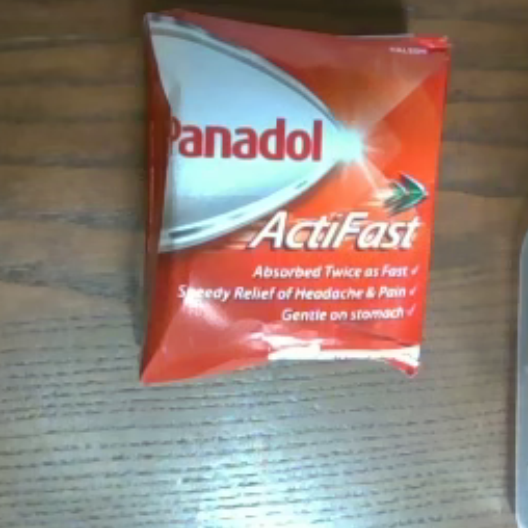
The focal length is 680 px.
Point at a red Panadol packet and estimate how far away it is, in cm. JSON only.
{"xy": [292, 113], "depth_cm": 14.7}
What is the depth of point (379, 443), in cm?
20.3
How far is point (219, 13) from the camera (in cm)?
17.7
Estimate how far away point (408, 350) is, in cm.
16.2
